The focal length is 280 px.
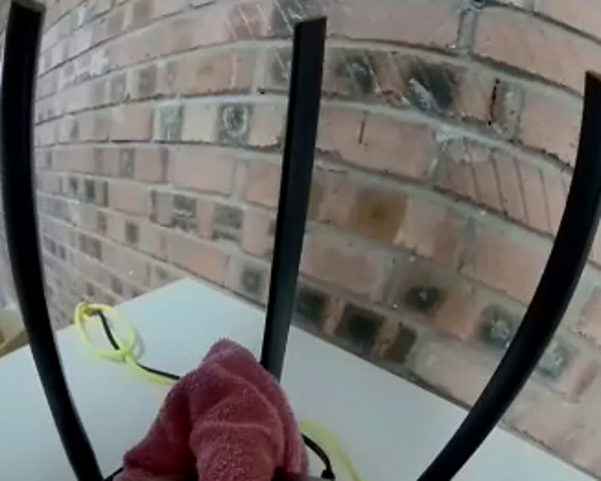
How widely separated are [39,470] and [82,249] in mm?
592

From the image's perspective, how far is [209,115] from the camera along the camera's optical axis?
0.342 metres

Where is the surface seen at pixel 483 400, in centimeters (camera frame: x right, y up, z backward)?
(6.3, -4.7, -7.6)

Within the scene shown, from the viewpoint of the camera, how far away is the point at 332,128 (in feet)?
0.938

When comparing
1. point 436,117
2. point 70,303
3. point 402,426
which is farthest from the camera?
point 70,303

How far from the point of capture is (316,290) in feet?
1.040

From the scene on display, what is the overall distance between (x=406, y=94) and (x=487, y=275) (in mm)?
173

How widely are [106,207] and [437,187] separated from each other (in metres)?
0.530

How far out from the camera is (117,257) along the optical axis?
1.573 feet

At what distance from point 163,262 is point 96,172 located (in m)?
0.243

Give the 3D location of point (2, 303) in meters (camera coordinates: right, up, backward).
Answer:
(-1.413, -0.186, -0.860)

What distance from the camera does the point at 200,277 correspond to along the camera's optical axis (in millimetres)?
388

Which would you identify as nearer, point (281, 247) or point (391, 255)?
point (281, 247)

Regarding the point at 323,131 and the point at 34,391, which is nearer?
the point at 34,391

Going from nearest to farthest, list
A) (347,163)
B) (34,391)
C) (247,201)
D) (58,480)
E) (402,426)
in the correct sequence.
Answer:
(58,480)
(34,391)
(402,426)
(347,163)
(247,201)

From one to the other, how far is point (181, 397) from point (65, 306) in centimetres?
90.4

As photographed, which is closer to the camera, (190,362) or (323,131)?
(190,362)

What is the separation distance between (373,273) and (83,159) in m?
0.574

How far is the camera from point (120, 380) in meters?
0.176

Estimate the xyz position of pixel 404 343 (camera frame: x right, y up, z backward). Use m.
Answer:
(0.114, -0.103, -0.281)

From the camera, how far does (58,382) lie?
0.209 ft

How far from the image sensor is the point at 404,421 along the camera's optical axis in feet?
0.712

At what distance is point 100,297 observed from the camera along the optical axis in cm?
54.3
